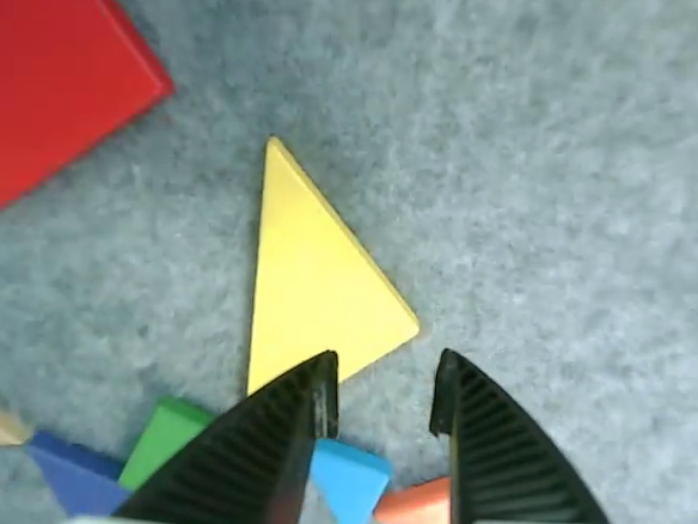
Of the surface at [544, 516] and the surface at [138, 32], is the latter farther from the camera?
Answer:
Yes
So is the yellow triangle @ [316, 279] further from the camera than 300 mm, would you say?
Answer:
No
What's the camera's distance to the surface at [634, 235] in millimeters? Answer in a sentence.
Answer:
The surface at [634, 235] is at a depth of 155 mm.
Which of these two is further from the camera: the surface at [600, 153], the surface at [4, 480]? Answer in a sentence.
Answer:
Between the surface at [600, 153] and the surface at [4, 480], the more distant from the lens is the surface at [4, 480].
